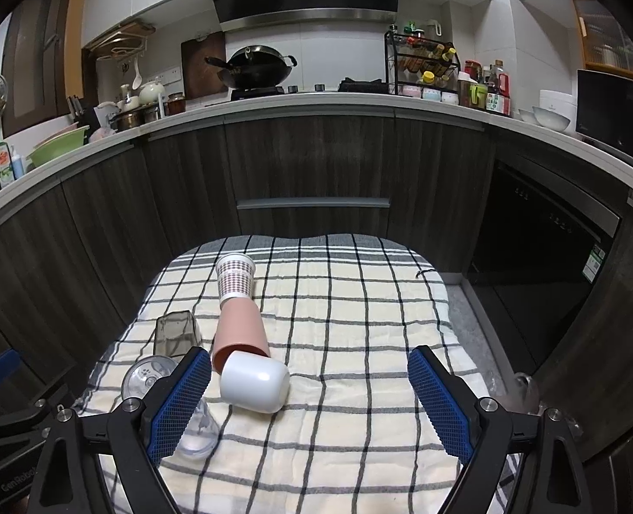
Input: Where along the depth axis is the surface at column 371, row 260, counting from the camera? In centimeters, please.
Output: The surface at column 371, row 260 sits 54.4cm from the camera.
Input: Depth of the surface at column 351, row 106 minus depth of the surface at column 229, row 491? In centimeters, please.
Output: Relative to the camera, the surface at column 351, row 106 is deeper than the surface at column 229, row 491 by 60.6cm.
Input: Of the two, the surface at column 432, row 253 and the surface at column 398, row 403, which one is farther back?
Output: Of the two, the surface at column 432, row 253 and the surface at column 398, row 403, the farther is the surface at column 432, row 253.
Input: In this image, which is closer: the surface at column 244, row 399 or the surface at column 346, row 339?
Output: Between the surface at column 244, row 399 and the surface at column 346, row 339, the one more in the foreground is the surface at column 244, row 399.
